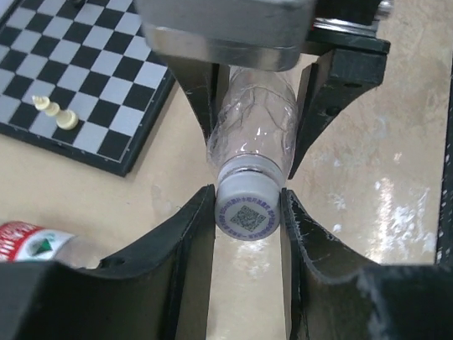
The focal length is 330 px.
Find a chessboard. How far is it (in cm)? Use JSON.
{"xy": [85, 58], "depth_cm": 46.2}
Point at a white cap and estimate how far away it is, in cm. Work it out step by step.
Location: (247, 211)
Edges: (245, 240), (252, 156)
Size in the image = sqrt((252 - 245)^2 + (240 - 156)^2) = 84 px
Actual size ≈ 3.8 cm
Depth = focal length * actual size / size in the image = 330 * 3.8 / 84 = 14.9 cm
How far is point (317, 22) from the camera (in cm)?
12.1
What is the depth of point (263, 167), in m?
0.152
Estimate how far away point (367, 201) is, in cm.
38.0
